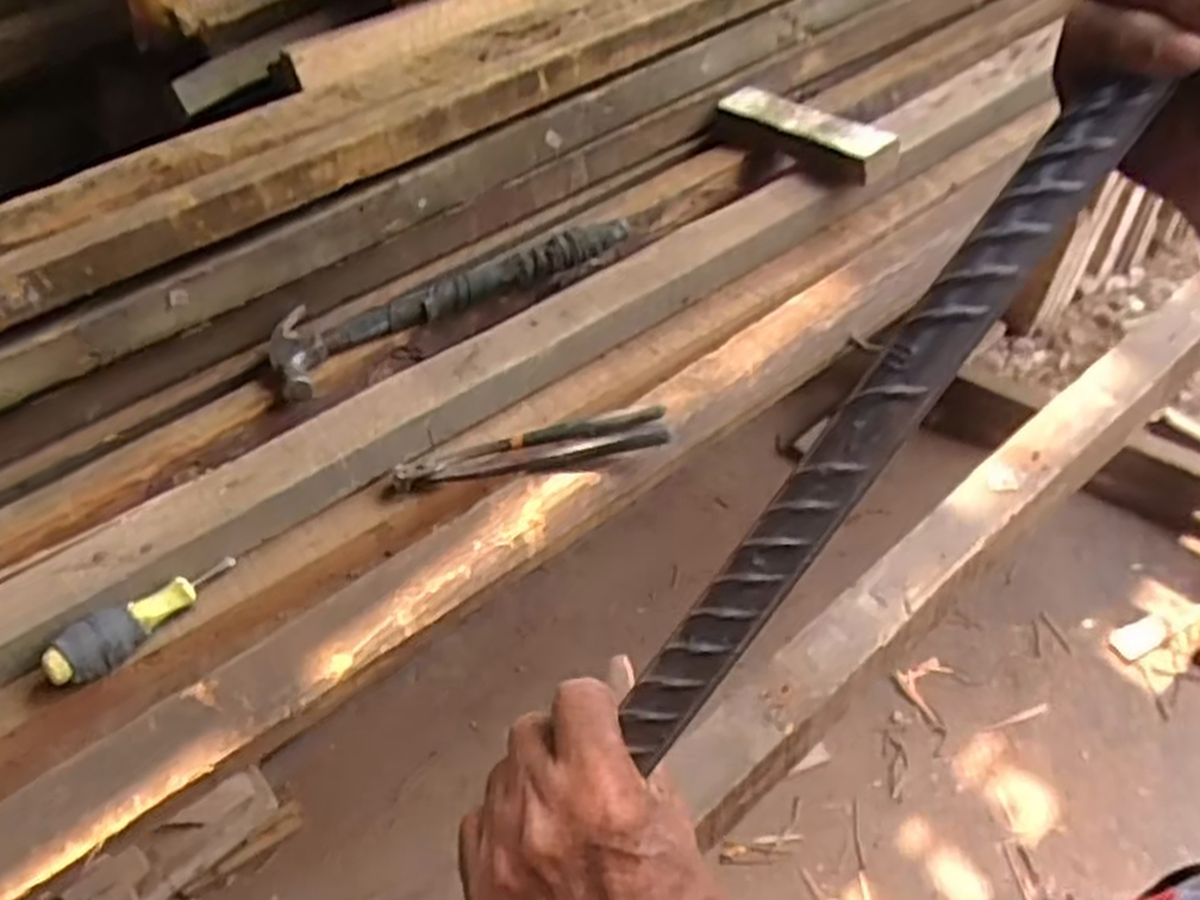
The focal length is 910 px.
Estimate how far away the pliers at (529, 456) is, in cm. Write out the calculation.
Edges: (386, 487), (668, 426)
Physical span parallel to the image plane ≈ 22.7 cm
Apparent span = √((668 − 386)² + (487 − 426)²) = 289 px
Distance from the camera = focal length × physical span / apparent span = 910 × 22.7 / 289 = 71.5 cm
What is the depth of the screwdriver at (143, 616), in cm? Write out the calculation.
Edges: (40, 663), (236, 565)
Physical span parallel to the image plane ≈ 15.5 cm
Apparent span = √((236 − 40)² + (663 − 565)²) = 219 px
Distance from the camera = focal length × physical span / apparent span = 910 × 15.5 / 219 = 64.4 cm
